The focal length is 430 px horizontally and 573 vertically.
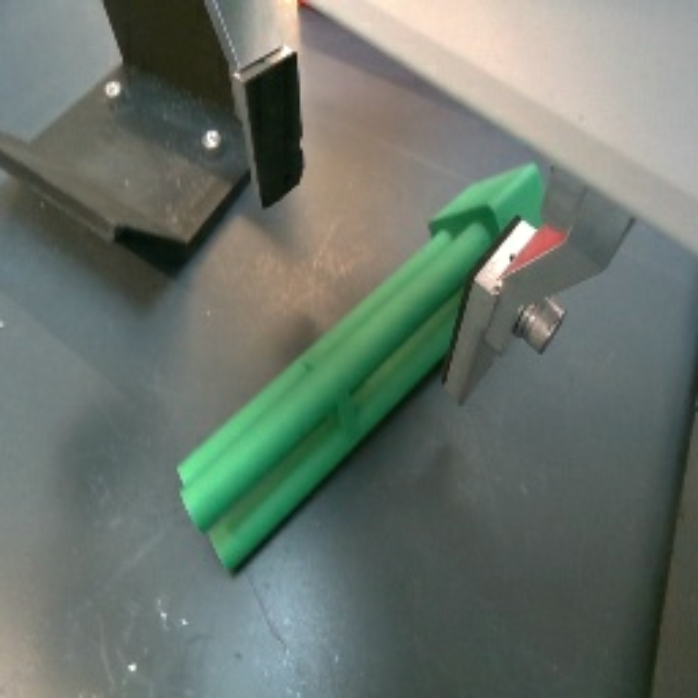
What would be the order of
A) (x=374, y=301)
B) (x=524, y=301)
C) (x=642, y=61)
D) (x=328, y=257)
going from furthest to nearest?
(x=328, y=257)
(x=374, y=301)
(x=524, y=301)
(x=642, y=61)

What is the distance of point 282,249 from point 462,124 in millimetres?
118

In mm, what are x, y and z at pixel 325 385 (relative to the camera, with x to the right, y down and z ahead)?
(-5, 9, 133)

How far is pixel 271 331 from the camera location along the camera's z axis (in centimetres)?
18.2

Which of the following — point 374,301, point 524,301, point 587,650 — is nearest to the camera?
point 524,301

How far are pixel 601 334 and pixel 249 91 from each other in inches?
6.09

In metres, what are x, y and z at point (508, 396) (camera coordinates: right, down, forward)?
(0.065, 0.014, 0.164)

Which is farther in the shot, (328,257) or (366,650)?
(328,257)

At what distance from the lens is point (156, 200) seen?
0.686ft

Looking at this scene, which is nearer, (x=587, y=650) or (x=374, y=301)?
(x=587, y=650)

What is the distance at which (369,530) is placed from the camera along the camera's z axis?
0.476 ft

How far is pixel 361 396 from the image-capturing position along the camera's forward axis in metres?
0.149

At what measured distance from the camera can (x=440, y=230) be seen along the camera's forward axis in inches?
7.02

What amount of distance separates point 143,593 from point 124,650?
0.013m

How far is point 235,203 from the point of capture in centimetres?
21.6

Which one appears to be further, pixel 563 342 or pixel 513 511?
pixel 563 342

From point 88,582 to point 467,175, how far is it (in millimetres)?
210

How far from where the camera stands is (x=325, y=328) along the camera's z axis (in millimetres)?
181

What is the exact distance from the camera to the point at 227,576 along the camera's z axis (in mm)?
140

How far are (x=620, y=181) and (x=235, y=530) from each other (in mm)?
122

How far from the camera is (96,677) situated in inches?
5.09

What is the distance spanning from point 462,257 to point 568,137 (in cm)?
8.9

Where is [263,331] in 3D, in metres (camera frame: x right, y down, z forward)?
(-0.033, -0.006, 0.182)
